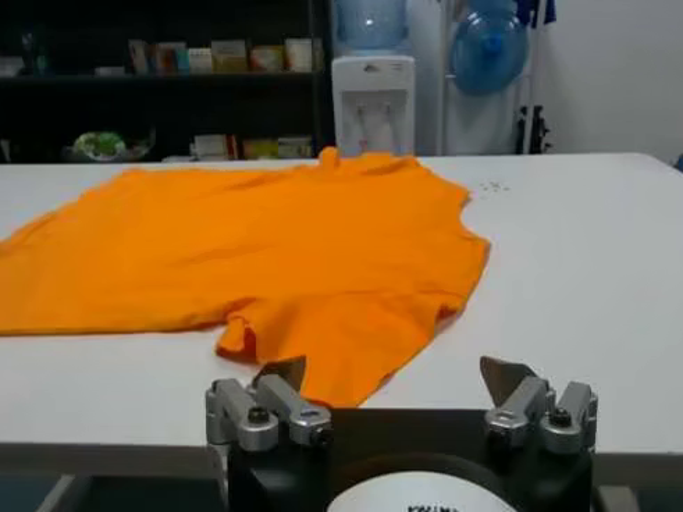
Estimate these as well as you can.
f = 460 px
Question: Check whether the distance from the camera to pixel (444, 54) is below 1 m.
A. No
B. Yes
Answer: A.

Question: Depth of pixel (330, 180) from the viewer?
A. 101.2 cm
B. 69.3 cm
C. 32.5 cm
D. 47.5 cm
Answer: B.

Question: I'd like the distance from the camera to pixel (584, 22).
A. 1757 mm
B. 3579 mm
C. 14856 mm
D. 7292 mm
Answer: A.

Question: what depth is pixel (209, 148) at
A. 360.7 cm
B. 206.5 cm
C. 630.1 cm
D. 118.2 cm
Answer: B.

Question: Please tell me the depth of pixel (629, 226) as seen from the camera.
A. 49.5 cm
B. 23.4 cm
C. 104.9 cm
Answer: A.

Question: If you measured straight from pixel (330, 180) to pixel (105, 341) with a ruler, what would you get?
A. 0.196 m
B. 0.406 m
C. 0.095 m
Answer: B.

